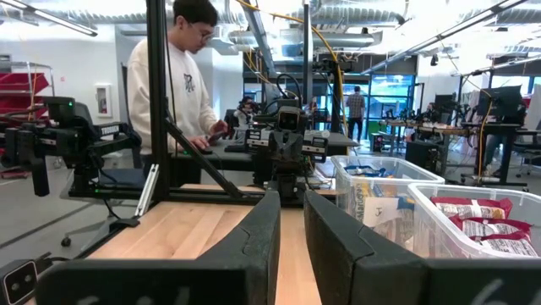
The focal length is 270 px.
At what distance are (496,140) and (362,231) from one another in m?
4.507

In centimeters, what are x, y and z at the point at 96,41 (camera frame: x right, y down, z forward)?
(-276.6, -182.6, 436.3)

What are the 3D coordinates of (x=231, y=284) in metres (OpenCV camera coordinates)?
(-0.005, 0.017, 0.035)

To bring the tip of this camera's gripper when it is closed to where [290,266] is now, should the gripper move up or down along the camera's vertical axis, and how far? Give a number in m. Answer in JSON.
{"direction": "down", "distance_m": 0.178}

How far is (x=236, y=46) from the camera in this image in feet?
17.101

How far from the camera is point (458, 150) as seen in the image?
4.338 meters

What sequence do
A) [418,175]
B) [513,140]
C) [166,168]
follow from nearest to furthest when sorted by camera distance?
1. [418,175]
2. [166,168]
3. [513,140]

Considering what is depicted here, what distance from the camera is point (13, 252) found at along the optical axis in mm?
1968

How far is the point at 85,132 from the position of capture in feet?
2.515

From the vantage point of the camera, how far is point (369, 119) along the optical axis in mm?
5336

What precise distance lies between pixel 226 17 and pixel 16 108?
3155 millimetres

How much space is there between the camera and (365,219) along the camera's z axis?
53.4 centimetres

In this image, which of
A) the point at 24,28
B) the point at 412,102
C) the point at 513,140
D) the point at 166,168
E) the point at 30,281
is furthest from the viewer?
the point at 412,102

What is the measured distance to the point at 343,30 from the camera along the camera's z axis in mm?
4944

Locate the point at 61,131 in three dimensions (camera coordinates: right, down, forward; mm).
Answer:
(-551, -62, 721)

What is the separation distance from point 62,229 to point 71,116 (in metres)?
2.189

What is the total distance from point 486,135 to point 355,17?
243.1 centimetres

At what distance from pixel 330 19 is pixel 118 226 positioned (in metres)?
4.370

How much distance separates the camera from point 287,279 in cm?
44.7

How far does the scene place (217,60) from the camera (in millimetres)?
5438

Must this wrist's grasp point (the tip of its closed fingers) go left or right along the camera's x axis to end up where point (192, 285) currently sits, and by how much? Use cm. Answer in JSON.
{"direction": "left", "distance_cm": 2.1}

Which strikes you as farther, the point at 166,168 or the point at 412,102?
the point at 412,102

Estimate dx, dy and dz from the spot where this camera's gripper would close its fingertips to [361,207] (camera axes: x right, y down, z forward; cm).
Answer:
(16.8, 8.4, 42.3)

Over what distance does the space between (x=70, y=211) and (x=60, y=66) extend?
9.175 feet

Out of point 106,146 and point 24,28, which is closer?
point 106,146

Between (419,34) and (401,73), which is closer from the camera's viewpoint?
(419,34)

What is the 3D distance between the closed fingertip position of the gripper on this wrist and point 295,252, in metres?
0.458
